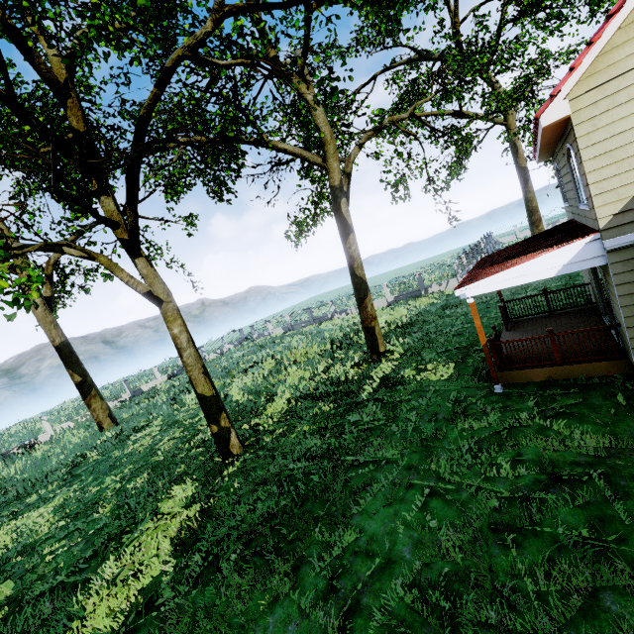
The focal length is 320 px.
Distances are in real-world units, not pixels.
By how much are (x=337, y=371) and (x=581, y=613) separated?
12210 mm

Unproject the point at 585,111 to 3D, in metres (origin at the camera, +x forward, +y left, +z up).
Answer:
(6.42, -5.45, 4.16)

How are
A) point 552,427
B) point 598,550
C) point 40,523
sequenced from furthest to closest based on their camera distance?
point 40,523
point 552,427
point 598,550

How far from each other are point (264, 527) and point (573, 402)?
7629mm

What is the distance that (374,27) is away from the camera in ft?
90.8

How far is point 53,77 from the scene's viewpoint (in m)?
9.20

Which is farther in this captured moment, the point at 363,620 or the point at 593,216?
the point at 593,216

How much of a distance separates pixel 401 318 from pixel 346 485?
615 inches

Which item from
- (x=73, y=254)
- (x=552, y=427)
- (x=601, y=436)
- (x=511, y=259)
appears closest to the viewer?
(x=601, y=436)

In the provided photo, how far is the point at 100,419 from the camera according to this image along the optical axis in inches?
843

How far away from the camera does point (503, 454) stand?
6.64m

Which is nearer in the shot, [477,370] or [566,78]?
[566,78]

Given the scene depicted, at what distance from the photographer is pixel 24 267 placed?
7.17 meters

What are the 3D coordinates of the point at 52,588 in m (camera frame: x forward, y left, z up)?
(7.70, 6.44, -6.61)

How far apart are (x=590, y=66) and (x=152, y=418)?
2485cm

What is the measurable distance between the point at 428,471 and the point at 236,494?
206 inches

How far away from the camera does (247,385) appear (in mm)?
18422

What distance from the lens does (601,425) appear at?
6438mm

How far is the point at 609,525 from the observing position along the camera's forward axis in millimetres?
4566

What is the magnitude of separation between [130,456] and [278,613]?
12851 millimetres

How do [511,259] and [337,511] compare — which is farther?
[511,259]

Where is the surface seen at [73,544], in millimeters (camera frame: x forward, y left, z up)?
(9320, 7150, -6684)

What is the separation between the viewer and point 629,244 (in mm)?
6602
